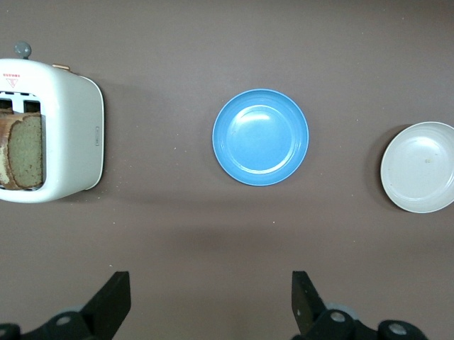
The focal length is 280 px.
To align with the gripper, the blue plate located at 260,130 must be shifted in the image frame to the left.
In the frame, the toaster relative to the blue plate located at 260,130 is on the left.
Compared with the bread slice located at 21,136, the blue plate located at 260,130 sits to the right in the photo.
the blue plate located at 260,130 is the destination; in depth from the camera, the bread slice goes farther
